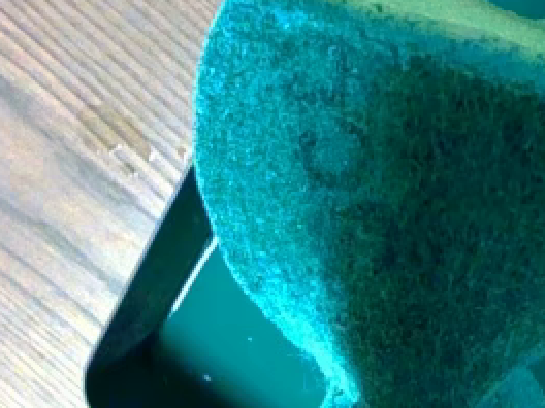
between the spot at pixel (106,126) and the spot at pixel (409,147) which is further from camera the spot at pixel (106,126)
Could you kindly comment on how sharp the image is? Somewhat soft and slightly blurry.
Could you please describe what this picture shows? A close-up of a scouring sponge above a smooth, dark-edged tray or container, with a wood-grain surface to the left.
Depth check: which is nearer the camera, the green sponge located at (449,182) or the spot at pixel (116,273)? the green sponge located at (449,182)
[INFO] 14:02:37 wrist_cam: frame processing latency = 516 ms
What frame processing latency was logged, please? The logged frame processing latency was 516 ms.
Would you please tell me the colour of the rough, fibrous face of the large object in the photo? It is teal green.
